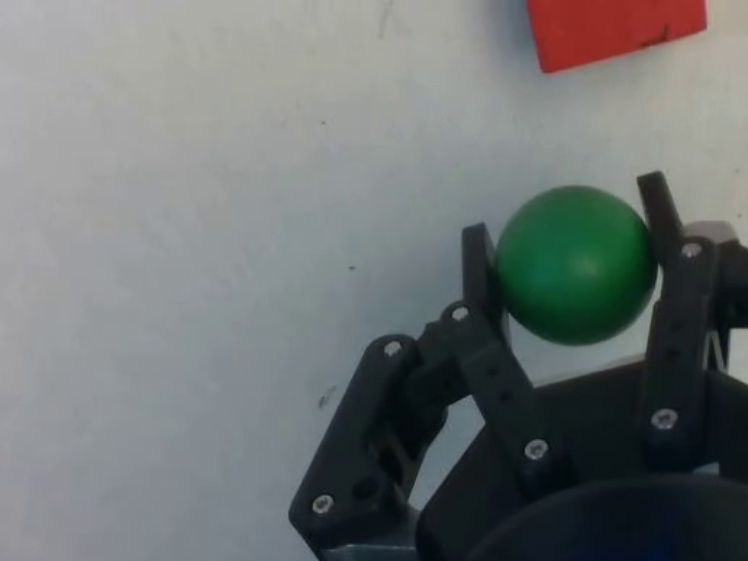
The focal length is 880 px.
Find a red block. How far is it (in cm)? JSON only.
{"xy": [613, 31], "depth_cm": 25.8}
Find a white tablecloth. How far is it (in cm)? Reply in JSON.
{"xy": [219, 216], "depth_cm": 35.8}
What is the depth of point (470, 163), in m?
0.336
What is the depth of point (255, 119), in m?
0.333
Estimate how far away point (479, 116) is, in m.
0.326
